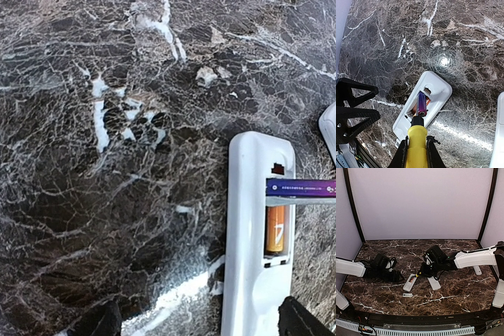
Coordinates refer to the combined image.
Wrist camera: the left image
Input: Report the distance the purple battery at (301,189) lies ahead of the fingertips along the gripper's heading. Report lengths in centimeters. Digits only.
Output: 6
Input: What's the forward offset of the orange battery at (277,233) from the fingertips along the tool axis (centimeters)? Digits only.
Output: 5
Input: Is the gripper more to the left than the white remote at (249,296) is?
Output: yep
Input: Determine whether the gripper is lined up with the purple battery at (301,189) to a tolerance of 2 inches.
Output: nope
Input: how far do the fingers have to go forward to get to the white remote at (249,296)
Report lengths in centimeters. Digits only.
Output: 3
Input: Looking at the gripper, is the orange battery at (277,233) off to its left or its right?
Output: right
